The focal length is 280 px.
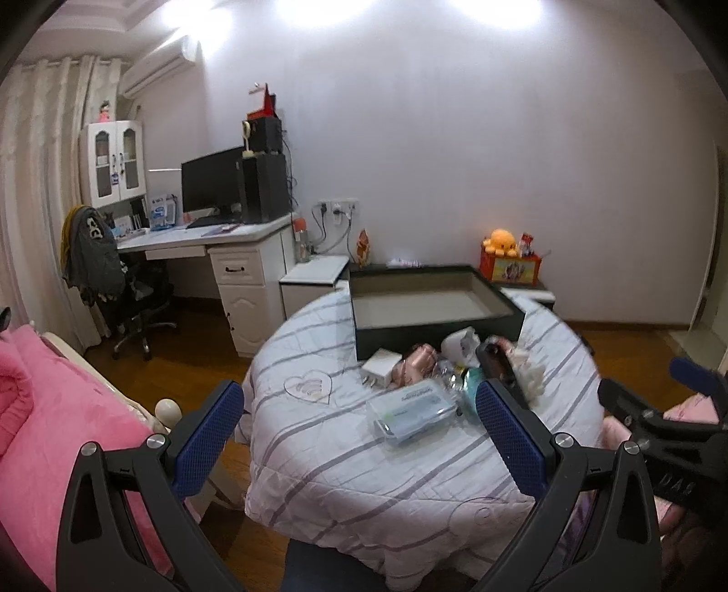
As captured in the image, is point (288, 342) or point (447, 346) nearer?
point (447, 346)

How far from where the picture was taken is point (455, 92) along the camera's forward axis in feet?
3.85

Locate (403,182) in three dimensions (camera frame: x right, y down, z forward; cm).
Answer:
(26.3, -66.3, 147.7)

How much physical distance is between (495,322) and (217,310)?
2.12m

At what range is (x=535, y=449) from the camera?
6.3 cm

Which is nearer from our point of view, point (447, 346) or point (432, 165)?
point (447, 346)

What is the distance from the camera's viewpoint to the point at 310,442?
0.28 m

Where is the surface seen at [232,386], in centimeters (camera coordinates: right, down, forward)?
(-4.9, 3.4, 9.9)

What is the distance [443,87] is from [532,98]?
0.55 metres

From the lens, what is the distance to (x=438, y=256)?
5.343 feet

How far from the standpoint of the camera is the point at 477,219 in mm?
1485

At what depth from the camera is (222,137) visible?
4.940 feet

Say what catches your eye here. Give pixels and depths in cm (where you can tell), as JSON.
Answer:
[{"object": "white charger", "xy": [380, 364], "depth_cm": 37.0}, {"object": "pink bed", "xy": [54, 437]}, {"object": "long black remote-like case", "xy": [496, 364], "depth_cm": 30.0}, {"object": "striped white cloth", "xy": [345, 456], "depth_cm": 26.0}, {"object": "clear plastic box", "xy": [411, 410]}, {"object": "white desk", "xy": [237, 254], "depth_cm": 124.3}]

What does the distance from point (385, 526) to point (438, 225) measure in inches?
61.37

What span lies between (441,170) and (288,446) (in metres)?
1.53

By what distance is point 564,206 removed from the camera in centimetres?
131.3

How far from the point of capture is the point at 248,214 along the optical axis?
1.35 metres
